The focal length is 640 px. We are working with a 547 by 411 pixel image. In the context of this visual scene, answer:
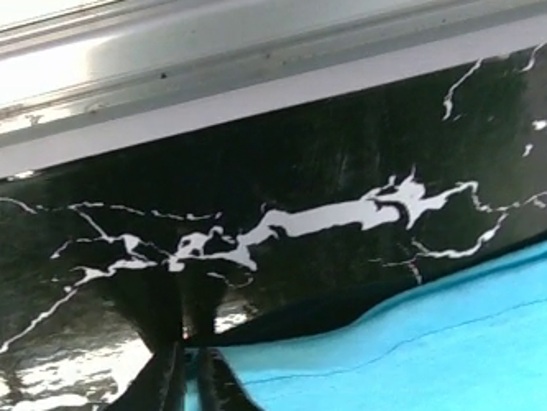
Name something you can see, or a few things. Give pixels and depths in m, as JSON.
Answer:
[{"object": "metal rail", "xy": [165, 41], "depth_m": 0.131}, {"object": "cyan shirt", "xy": [493, 370], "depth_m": 0.163}]

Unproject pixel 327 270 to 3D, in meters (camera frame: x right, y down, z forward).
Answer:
(0.012, 0.015, 0.144)

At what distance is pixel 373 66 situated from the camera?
131 millimetres

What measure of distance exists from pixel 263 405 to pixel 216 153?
67 mm

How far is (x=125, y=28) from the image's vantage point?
0.426 feet

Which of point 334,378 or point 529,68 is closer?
point 529,68

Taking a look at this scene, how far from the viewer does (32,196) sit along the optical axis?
123 millimetres

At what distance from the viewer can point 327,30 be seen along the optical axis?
0.14 meters

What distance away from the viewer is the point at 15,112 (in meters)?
0.14

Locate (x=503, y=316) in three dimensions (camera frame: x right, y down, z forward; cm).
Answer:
(5.4, 2.7, 15.6)

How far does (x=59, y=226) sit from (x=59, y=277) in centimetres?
1.3

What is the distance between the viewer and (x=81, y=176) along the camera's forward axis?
4.84 inches

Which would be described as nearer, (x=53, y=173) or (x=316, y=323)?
(x=53, y=173)

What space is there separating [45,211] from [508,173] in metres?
0.10

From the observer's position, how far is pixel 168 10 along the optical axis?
0.13 m

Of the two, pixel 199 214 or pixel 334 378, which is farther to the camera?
pixel 334 378

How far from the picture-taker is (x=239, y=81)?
140 mm

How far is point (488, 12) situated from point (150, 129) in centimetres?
7.4
